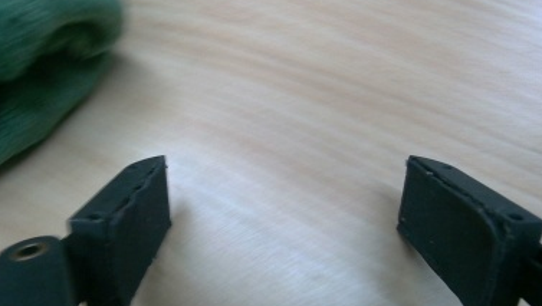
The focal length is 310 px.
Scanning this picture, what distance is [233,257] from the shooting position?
0.335 ft

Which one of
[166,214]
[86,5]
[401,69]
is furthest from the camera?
[401,69]

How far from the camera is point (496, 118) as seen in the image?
0.129 m

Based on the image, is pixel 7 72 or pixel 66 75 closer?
pixel 7 72

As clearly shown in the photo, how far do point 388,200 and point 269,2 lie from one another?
114 mm

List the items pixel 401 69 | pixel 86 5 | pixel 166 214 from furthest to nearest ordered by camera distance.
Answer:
pixel 401 69 → pixel 86 5 → pixel 166 214

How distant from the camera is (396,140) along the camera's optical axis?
12.3cm

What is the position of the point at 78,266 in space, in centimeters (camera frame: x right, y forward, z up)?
(-3.8, 6.0, -2.3)

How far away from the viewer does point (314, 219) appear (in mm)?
108

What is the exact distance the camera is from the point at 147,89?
13.4 centimetres

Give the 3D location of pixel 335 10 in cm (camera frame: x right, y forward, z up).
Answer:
(3.2, 15.8, 7.1)

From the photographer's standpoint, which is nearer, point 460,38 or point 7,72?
point 7,72

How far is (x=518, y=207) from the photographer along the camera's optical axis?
6.4cm

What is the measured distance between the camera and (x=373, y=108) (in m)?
0.130

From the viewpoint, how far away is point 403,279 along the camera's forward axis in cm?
10.0

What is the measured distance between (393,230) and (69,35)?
142 millimetres

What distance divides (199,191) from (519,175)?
0.117 m

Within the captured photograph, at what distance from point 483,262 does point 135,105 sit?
12.7 centimetres

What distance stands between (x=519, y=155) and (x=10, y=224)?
0.189 m

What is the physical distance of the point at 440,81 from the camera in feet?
0.451

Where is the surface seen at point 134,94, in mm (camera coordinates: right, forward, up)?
(-59, 133, 26)
